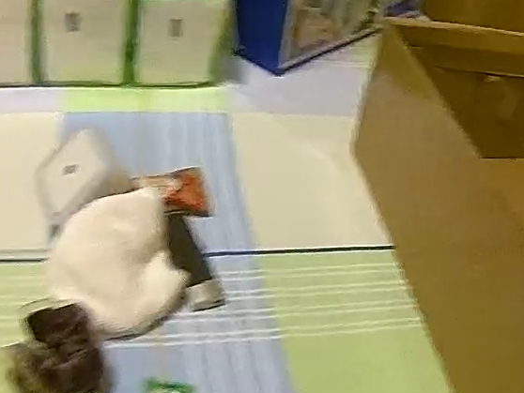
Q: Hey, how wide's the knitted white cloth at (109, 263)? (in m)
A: 0.080 metres
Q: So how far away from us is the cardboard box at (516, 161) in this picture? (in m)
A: 0.632 metres
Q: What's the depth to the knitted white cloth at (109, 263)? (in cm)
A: 41.6 centimetres
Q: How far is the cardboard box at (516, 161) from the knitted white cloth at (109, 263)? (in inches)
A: 16.0 inches
